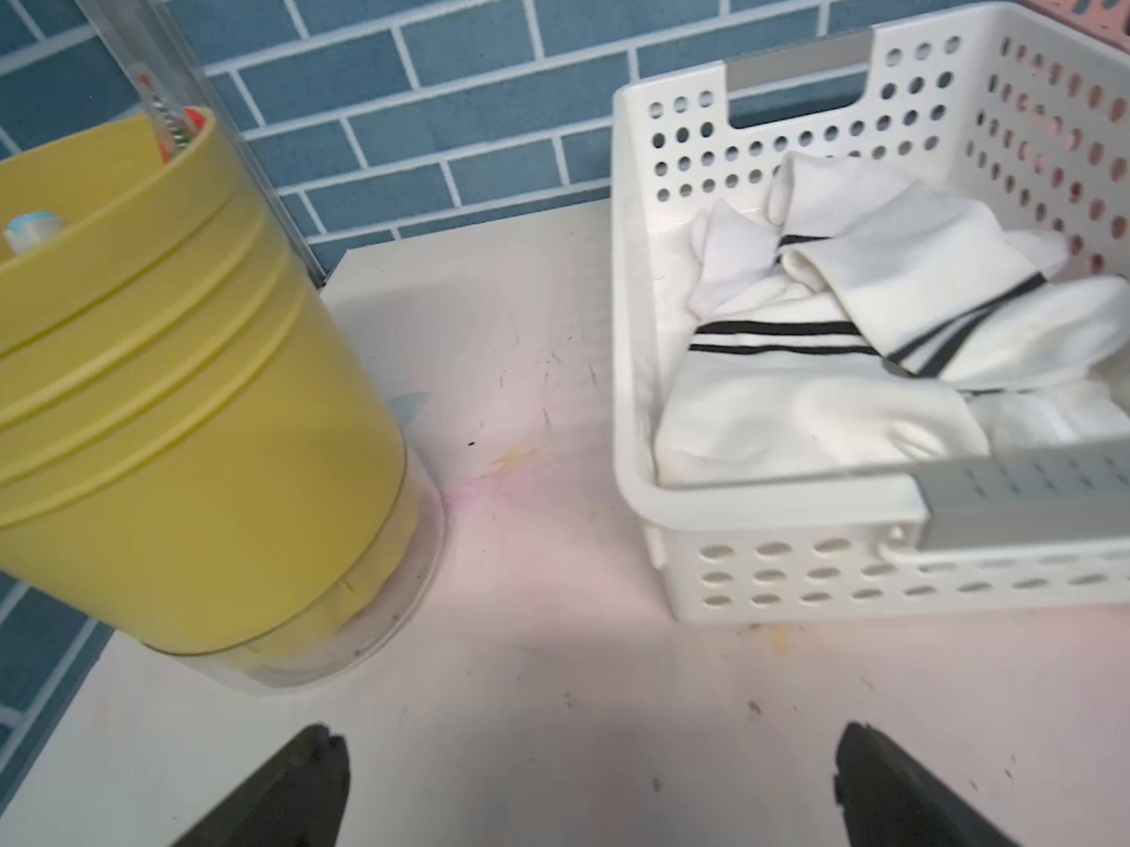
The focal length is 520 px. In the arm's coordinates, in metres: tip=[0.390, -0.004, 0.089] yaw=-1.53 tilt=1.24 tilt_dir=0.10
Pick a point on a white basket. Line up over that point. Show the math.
White basket: at (1017, 113)
Going straight down, the gripper lands at: (641, 822)
Error right in the picture ≈ 0.220 m
Error up in the picture ≈ 0.266 m
Picture right, in the arm's axes = (cos(yaw), sin(yaw)) = (cos(-1.53), sin(-1.53)) = (0.041, -0.999)
Picture up, in the arm's axes = (-sin(yaw), cos(yaw)) = (0.999, 0.041)
Move = error right × picture right + error up × picture up = 0.220 × (0.041, -0.999) + 0.266 × (0.999, 0.041) = (0.275, -0.209) m
Goal = tip + move = (0.390, -0.004) + (0.275, -0.209) = (0.665, -0.213) m
Distance to move = √(0.275² + (-0.209)²) = 0.345 m
Lined up before the move (within 0.02 m)? 0.345 ≥ 0.02, so no
